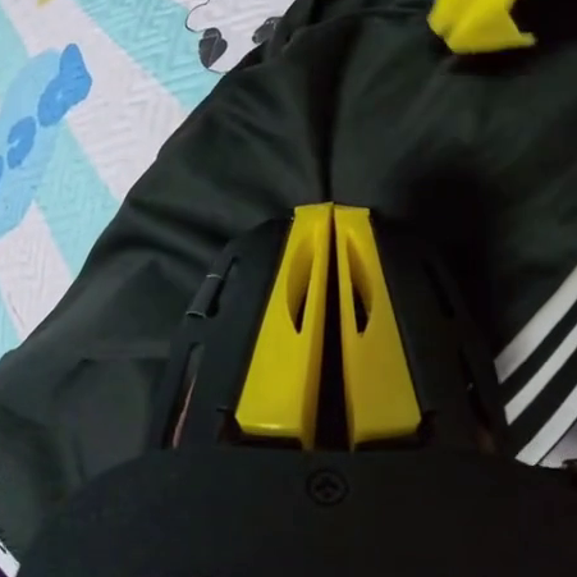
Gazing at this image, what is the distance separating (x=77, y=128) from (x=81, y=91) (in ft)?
0.136

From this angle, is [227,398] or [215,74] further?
[215,74]

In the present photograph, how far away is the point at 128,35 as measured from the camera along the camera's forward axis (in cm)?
26.9

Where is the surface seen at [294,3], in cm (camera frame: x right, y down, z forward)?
(-0.1, -21.1, 21.4)

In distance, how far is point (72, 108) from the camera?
0.914ft

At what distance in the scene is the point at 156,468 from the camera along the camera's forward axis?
5.9cm

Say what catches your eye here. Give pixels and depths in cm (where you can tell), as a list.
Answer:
- bed [141,5]: 26.9 cm
- black sweatpants [385,134]

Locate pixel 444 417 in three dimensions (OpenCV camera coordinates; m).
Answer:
(0.030, 0.027, 0.066)

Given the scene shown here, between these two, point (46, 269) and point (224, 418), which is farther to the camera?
point (46, 269)

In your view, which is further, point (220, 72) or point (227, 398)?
point (220, 72)

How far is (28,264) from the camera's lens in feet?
0.908

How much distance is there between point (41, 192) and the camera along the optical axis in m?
0.280

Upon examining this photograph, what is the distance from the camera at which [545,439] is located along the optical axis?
0.159 meters

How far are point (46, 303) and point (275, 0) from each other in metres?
0.313

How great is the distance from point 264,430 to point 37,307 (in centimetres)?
28.7

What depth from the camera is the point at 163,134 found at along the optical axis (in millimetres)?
248

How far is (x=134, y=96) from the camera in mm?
259

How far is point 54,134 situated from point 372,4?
304 millimetres
